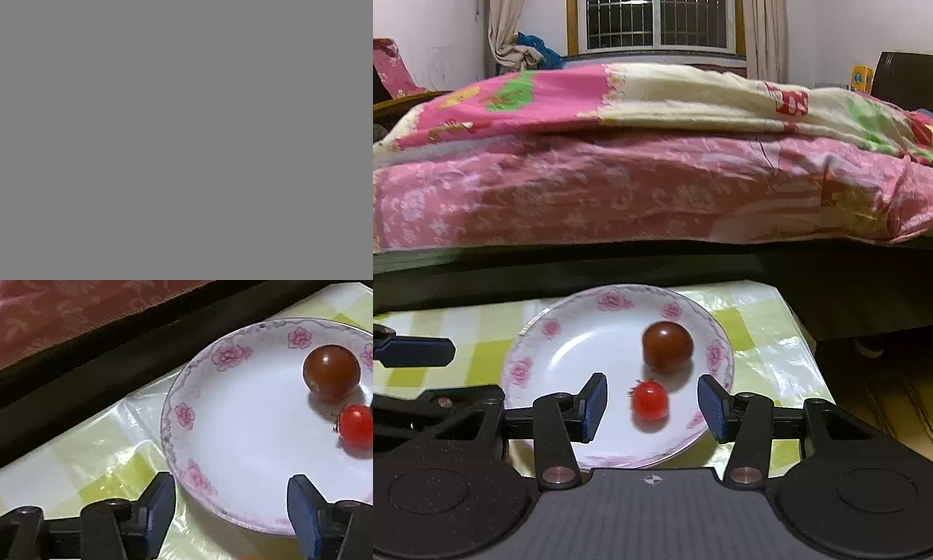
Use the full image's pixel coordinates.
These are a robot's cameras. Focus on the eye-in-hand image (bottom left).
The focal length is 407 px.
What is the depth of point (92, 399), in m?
0.318
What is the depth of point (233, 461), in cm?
27.4
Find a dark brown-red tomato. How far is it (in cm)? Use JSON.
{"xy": [332, 366], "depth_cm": 27.5}
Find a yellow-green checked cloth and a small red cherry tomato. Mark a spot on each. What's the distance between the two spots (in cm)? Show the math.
Yellow-green checked cloth: at (96, 463), depth ≈ 28.9 cm
Small red cherry tomato: at (359, 427), depth ≈ 25.4 cm
Difference across the image ≈ 18.6 cm
Depth difference = 28.9 - 25.4 = 3.5 cm
Total distance = √(difference across the image² + depth difference²) = √(18.6² + 3.5²) = 18.9 cm
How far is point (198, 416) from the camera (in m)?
0.294
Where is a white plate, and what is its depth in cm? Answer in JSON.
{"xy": [227, 424], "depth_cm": 29.5}
